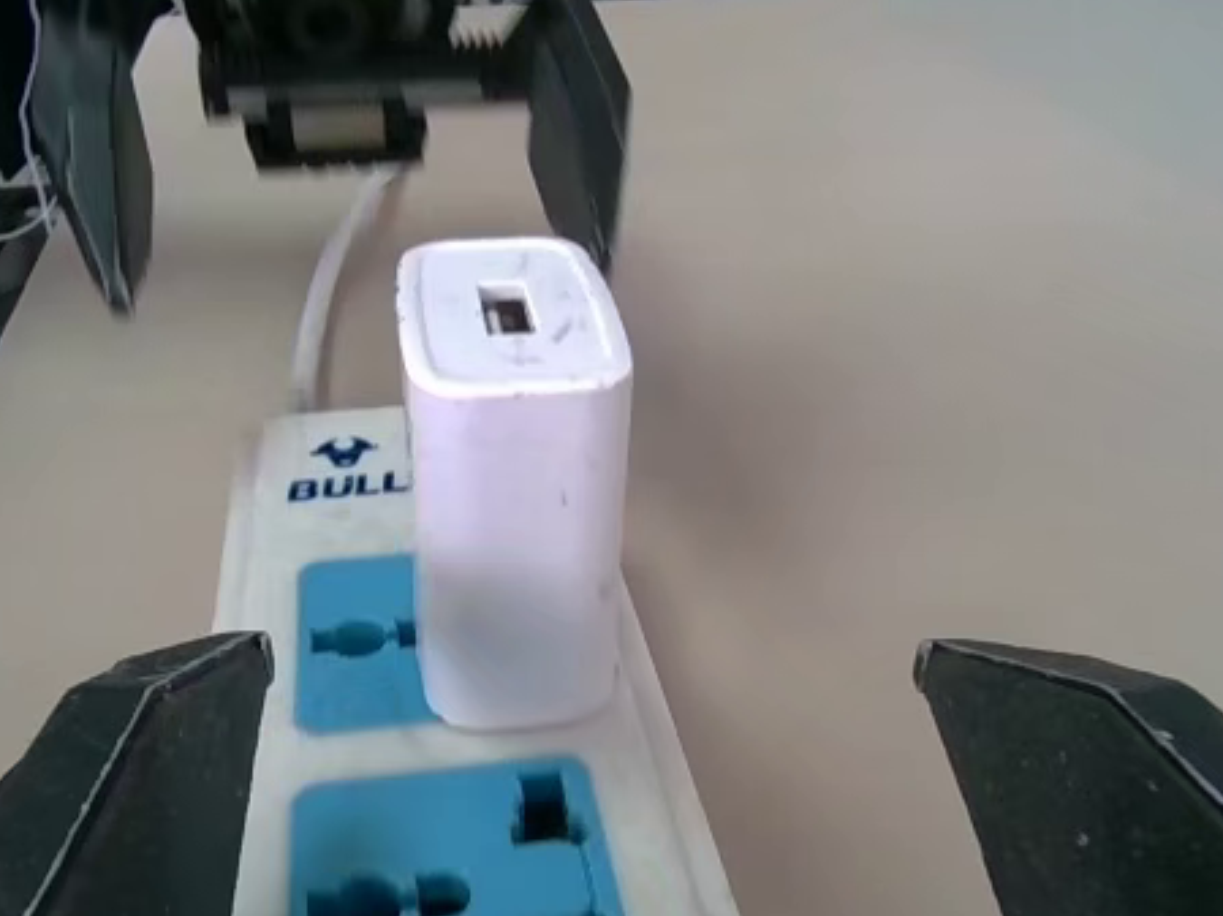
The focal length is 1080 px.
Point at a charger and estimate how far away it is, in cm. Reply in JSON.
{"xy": [512, 496], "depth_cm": 12.1}
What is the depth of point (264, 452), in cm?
18.8
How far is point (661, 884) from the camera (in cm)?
12.3
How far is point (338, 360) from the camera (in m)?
0.279
